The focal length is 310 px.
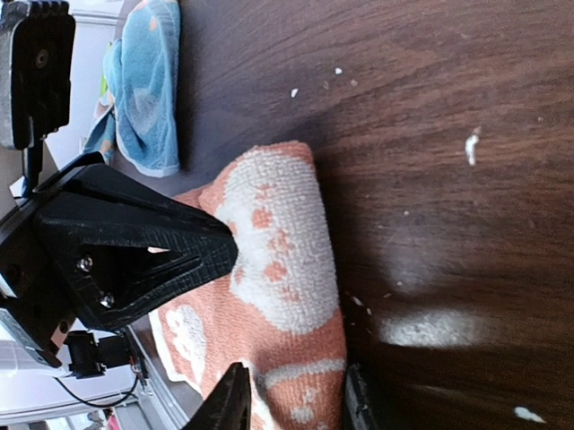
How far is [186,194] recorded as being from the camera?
146mm

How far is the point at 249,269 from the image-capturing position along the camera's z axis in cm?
8.9

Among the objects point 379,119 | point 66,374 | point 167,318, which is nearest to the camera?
point 379,119

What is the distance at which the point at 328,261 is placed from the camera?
84 millimetres

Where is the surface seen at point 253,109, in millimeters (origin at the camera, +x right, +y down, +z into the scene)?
(-16, -45, 126)

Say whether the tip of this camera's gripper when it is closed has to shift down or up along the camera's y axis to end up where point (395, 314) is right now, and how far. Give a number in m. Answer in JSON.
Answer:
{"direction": "up", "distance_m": 0.026}

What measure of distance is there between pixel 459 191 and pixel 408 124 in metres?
0.022

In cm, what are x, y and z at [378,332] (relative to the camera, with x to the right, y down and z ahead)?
(2.6, 3.6, 8.4)

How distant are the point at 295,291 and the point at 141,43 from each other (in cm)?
28.9

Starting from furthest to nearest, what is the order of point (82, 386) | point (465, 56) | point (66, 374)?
1. point (82, 386)
2. point (66, 374)
3. point (465, 56)

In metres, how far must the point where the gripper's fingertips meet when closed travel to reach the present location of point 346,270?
0.040

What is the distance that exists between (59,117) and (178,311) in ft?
0.411

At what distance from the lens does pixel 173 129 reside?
7.21 inches

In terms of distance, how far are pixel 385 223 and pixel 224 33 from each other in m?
0.133

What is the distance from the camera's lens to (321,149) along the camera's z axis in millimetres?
98

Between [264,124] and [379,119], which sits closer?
[379,119]

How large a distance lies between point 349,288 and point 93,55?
2.791 feet

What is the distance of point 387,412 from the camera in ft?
0.199

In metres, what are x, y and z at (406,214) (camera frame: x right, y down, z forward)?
(0.030, 0.000, 0.076)

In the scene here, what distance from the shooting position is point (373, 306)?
0.282ft

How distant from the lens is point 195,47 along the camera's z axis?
0.569 feet

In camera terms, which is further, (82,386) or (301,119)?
(82,386)

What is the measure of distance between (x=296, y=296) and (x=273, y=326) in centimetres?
1.2

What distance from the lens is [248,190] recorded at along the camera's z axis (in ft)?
0.279

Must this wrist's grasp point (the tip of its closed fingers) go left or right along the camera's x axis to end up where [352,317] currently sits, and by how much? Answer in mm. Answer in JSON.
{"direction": "right", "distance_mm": 18}

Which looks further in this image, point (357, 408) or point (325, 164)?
point (325, 164)

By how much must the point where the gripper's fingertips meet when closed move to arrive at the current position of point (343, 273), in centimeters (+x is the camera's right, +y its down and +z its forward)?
(1.5, -3.5, 0.2)
